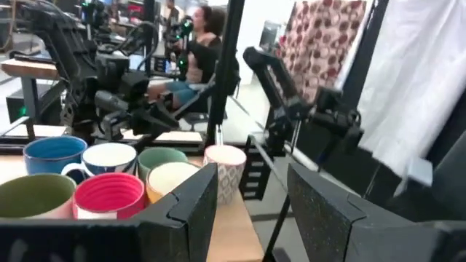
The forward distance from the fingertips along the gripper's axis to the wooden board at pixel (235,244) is 221 mm.
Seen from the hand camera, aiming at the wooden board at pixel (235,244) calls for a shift down.
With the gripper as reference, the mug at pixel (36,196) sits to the left.
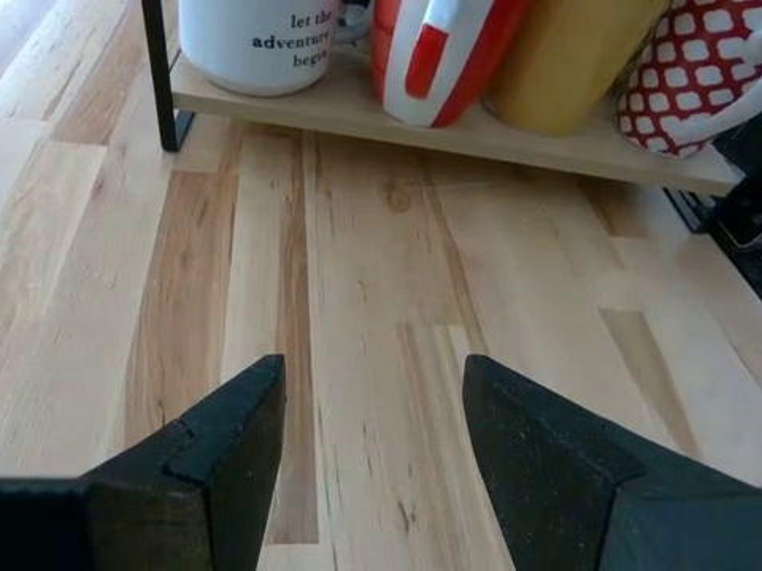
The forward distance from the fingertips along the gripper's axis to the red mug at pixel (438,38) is 208 mm.
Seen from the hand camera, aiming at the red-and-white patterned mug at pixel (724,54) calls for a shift up.
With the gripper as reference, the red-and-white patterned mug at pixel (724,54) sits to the right.
